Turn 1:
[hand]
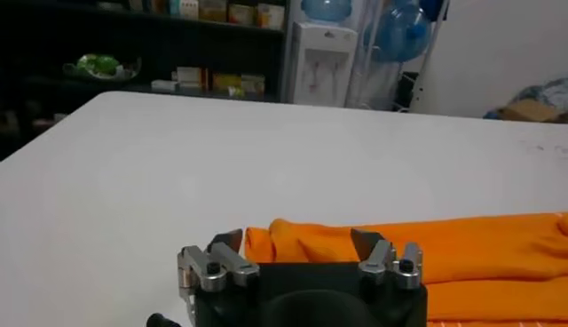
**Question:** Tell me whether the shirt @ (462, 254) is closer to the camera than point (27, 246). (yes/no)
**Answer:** no

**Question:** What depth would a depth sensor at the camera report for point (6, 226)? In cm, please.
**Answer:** approx. 25.6 cm

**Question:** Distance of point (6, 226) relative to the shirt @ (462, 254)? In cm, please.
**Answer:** approx. 42.0 cm

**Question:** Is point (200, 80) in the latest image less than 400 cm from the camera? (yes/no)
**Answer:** yes

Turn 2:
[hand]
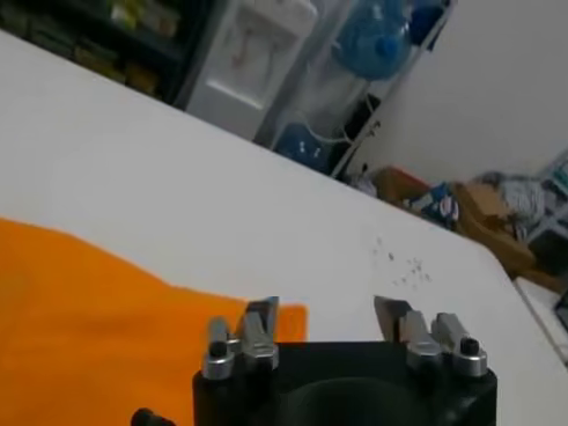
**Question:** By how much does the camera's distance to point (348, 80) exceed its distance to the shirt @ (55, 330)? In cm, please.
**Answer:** approx. 160.5 cm

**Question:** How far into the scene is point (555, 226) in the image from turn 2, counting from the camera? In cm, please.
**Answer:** approx. 208.7 cm

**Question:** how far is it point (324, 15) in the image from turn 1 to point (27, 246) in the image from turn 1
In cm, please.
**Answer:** approx. 156.1 cm

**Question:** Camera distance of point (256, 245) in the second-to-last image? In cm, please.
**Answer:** approx. 26.2 cm

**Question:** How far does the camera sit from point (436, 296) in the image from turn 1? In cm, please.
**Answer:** approx. 23.9 cm

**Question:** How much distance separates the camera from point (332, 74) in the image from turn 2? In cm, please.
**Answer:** approx. 184.8 cm

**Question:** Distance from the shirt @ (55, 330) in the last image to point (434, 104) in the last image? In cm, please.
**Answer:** approx. 205.4 cm

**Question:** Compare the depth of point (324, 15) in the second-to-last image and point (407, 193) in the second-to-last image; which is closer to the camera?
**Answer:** point (407, 193) in the second-to-last image

